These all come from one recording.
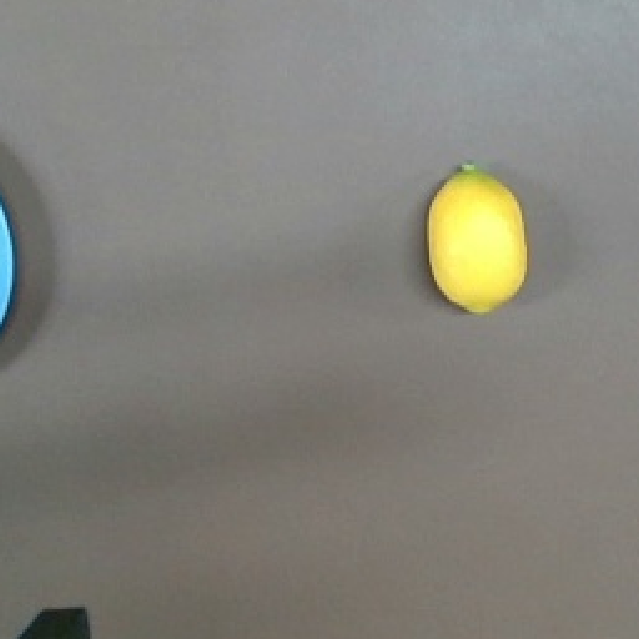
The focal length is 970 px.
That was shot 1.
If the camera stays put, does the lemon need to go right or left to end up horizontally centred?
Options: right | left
left
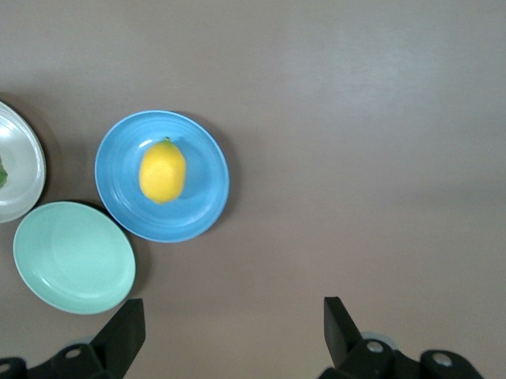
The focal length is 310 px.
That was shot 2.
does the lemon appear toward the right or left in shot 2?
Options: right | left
left
